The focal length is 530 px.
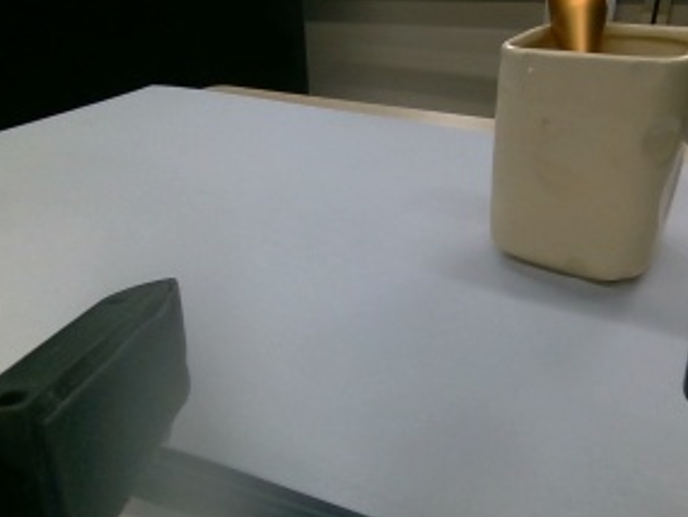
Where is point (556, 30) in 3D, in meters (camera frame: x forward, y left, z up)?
(0.257, -0.108, 0.116)

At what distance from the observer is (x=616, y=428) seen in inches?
7.02

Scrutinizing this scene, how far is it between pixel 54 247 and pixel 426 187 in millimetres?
242

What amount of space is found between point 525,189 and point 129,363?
21.4cm

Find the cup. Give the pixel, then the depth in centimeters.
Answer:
[590, 155], 21.9 centimeters

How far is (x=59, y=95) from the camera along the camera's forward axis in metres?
1.129

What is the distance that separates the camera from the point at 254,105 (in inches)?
22.97

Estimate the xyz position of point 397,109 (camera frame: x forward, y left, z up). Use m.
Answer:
(0.604, -0.063, 0.171)

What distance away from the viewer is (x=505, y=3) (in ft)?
4.536

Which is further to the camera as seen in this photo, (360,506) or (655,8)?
(655,8)

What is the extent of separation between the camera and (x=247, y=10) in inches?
54.43

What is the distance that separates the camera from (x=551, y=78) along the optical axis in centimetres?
21.5

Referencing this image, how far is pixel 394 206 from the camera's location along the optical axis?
346 mm

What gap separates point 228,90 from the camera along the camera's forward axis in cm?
75.3

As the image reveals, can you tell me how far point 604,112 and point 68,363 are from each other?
0.213 metres

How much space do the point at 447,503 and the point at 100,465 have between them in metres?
0.126

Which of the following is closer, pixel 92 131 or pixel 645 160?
pixel 645 160

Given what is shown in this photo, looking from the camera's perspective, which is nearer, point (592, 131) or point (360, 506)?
point (360, 506)
